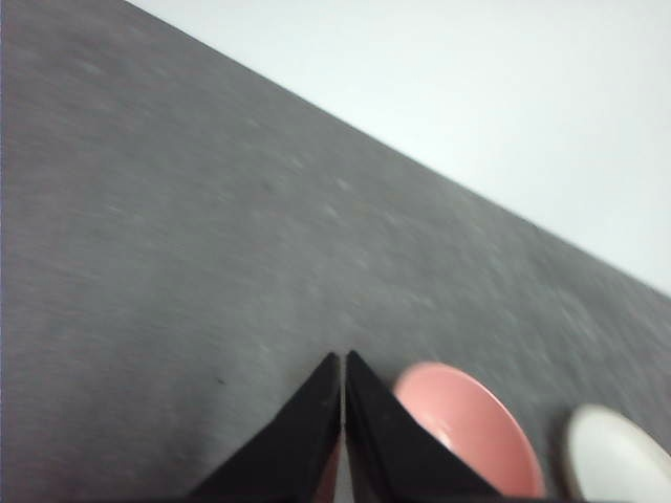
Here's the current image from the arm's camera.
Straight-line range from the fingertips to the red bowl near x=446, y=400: 10.5 inches.
